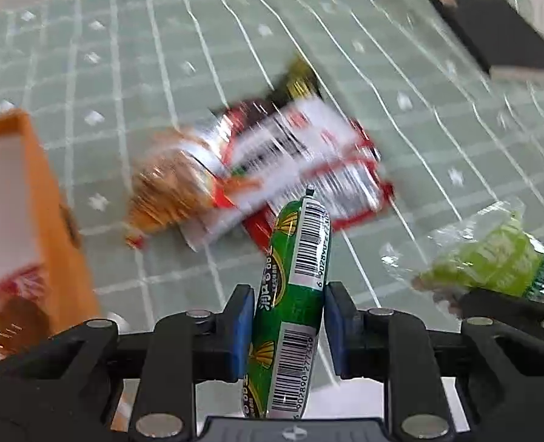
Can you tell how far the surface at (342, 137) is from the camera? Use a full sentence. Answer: In camera coordinates, the surface at (342, 137) has a depth of 0.299 m.
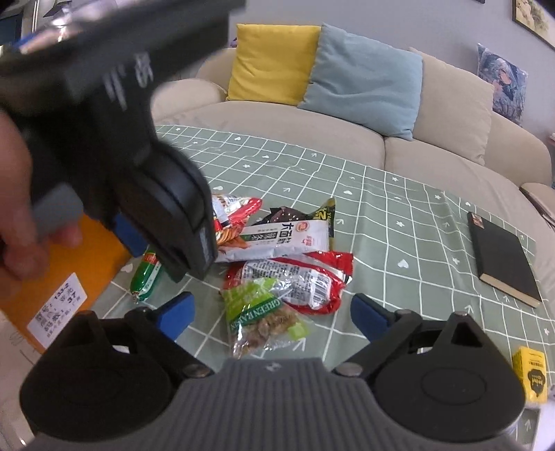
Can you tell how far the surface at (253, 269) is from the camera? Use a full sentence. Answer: In camera coordinates, the surface at (253, 269) has a depth of 0.233 m.
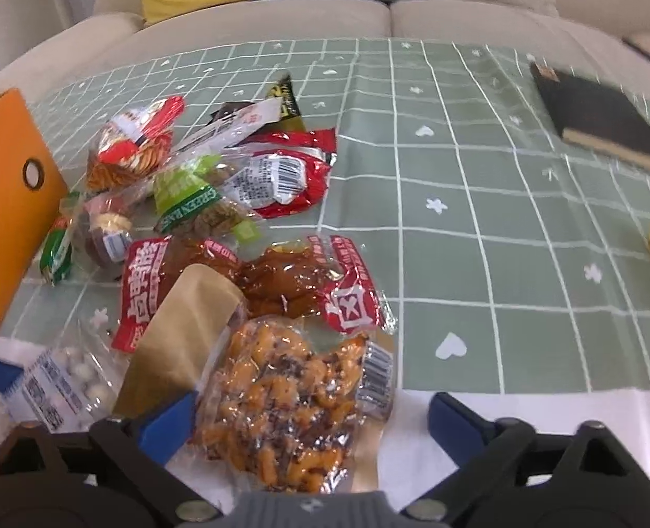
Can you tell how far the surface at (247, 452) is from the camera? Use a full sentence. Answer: In camera coordinates, the surface at (247, 452) has a depth of 0.123 m.
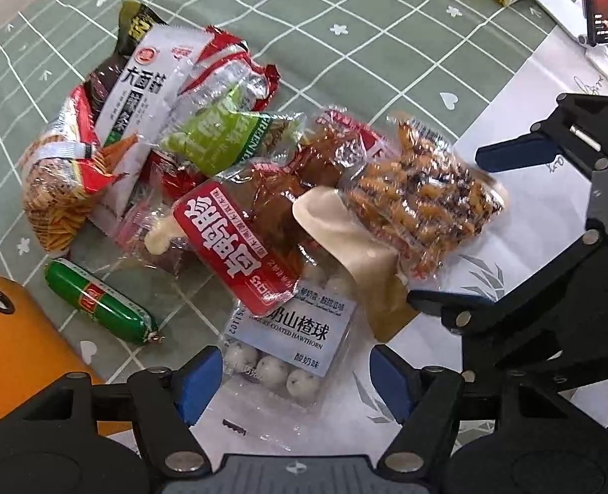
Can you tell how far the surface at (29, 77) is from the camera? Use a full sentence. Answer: In camera coordinates, the surface at (29, 77) has a depth of 0.262 m.
